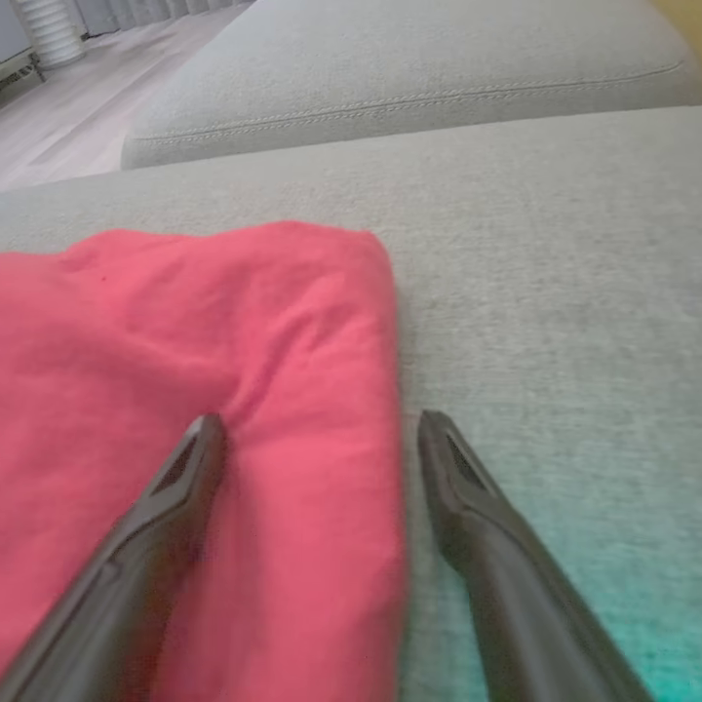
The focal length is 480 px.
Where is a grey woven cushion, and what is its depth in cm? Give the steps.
Pixel: (319, 71)
Edge pixels: (163, 87), (675, 30)
Span in the image = √((675 - 163)² + (87 - 30)²) = 515 px
Actual span ≈ 48.0 cm
Depth = focal length × actual span / span in the image = 480 × 48.0 / 515 = 44.7 cm
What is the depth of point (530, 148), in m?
0.202
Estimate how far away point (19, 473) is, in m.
0.094
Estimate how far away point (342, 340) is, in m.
0.108
